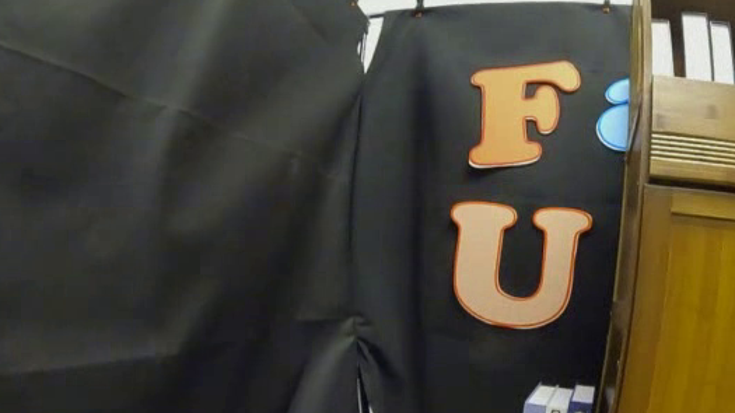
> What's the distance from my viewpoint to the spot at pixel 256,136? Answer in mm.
822 mm.
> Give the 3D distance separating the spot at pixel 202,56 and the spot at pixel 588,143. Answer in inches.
Estimated: 33.1 in.
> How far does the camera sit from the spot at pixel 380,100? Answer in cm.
Looks like 120.2 cm.
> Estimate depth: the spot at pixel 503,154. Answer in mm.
Roughly 1041 mm from the viewpoint.
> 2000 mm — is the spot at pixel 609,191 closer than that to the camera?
Yes.
